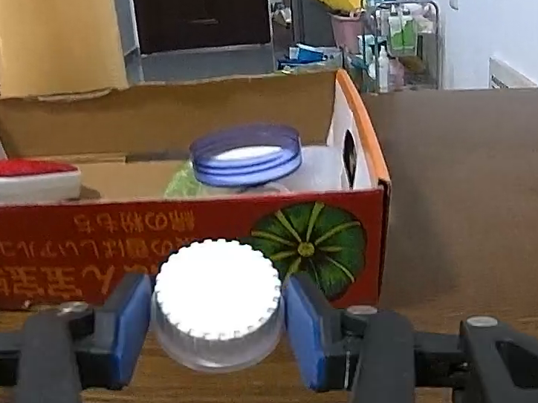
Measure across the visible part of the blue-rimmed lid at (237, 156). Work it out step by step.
True size ≈ 6.4 cm
Edges: (192, 164), (301, 147)
Size in the image = √((301 − 192)² + (164 − 147)²) = 110 px
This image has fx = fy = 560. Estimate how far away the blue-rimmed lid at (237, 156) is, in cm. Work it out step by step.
Distance = focal length × true size ÷ size in the image = 560 × 6.4 ÷ 110 = 32.6 cm
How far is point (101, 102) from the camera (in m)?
0.48
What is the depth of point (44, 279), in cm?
27.9
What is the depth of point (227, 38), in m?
4.80
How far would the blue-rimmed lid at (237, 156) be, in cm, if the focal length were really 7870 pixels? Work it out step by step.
Distance = focal length × true size ÷ size in the image = 7870 × 6.4 ÷ 110 = 457.9 cm
